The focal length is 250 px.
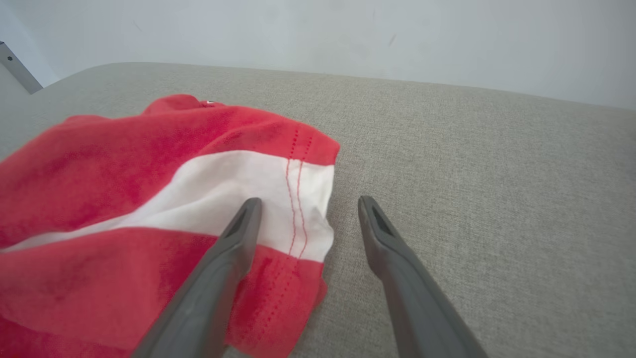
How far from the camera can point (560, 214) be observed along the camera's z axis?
12.9cm

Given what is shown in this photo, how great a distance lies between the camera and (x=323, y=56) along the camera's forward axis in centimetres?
43.7

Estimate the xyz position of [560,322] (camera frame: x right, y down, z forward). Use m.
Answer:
(0.102, 0.053, 0.098)

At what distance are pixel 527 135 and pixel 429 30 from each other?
10.90 inches

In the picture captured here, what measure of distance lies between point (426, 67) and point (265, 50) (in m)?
0.297

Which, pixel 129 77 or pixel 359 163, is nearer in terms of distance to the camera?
pixel 359 163

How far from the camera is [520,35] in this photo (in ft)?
1.065

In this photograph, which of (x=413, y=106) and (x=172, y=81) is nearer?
(x=413, y=106)

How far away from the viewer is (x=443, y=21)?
0.345 meters

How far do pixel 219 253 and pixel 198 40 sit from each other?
584 mm

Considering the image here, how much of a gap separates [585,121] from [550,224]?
12.6cm

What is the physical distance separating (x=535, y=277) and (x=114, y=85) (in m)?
0.526

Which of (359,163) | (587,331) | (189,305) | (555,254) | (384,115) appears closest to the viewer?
(189,305)

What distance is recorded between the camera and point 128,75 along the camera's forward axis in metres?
0.380

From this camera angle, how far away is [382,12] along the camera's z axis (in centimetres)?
36.4

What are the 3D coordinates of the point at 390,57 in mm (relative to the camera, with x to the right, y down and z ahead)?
(117, -233, 402)

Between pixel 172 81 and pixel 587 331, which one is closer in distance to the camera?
pixel 587 331

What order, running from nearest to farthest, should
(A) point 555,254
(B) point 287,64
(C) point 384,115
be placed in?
(A) point 555,254 → (C) point 384,115 → (B) point 287,64

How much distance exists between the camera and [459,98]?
0.730 feet

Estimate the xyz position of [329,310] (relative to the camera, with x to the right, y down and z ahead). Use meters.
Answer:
(0.004, 0.052, 0.113)

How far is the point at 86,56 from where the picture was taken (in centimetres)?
63.1

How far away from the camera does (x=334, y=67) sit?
444 mm
